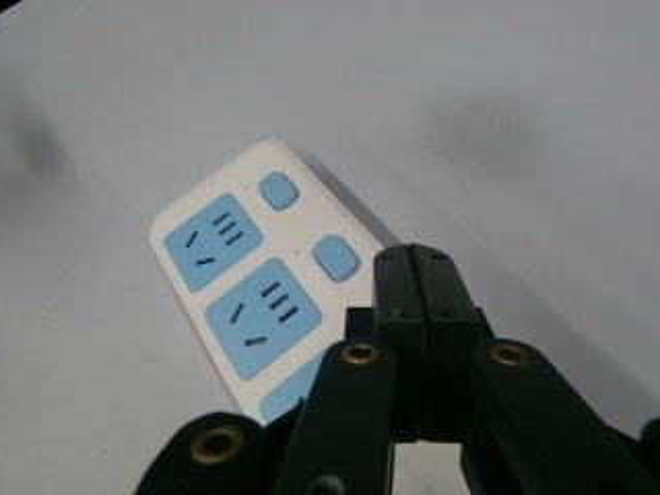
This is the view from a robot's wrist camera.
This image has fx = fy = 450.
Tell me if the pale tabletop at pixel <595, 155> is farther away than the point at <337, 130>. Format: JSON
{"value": false}
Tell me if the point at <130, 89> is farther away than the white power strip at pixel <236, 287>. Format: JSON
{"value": true}
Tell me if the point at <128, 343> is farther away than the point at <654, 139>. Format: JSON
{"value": true}
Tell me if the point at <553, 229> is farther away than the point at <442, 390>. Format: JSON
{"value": true}
